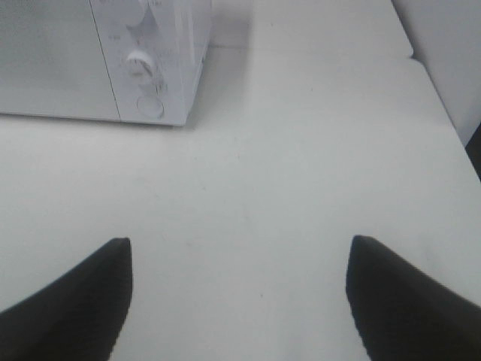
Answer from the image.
how much to nudge the hand left or right for the microwave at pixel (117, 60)
Measure in cm. Answer in JSON. Count right as positive.
Answer: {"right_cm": -14.3}
State the lateral offset of the round button at pixel (149, 105) with respect to the gripper tips. Measure in cm. Answer in JSON. Positive means right.
Answer: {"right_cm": -11.5}
Figure out if the end effector must move up or down in its own image frame to point at the microwave. Answer in JSON.
Answer: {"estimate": "up"}
how far is the round button at pixel (149, 105) in front of gripper along the direction its pointing
Measure in cm. Answer in JSON.
Answer: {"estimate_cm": 40.8}
